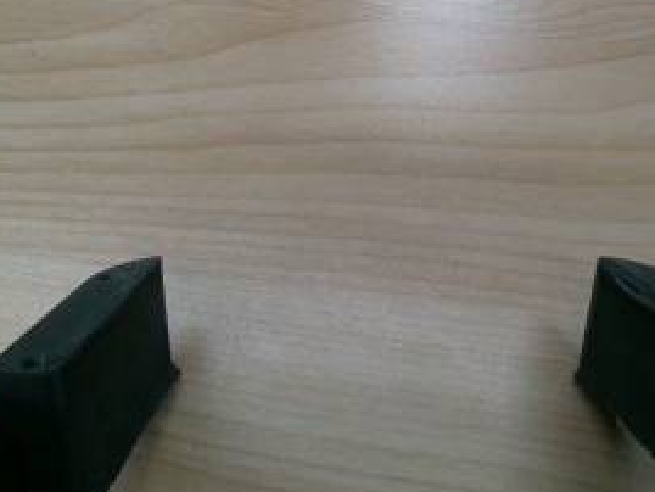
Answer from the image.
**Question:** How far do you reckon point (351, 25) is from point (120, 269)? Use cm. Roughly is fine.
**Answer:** 10 cm

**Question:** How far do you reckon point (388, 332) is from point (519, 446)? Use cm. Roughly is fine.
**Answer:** 3 cm

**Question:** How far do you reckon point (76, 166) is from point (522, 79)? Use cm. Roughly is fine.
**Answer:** 12 cm

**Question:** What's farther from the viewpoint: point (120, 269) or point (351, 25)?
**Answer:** Point (351, 25)

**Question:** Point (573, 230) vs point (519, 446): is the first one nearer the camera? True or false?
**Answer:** False

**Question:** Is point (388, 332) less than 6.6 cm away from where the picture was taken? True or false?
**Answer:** False

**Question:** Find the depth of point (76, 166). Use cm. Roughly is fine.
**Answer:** 13 cm

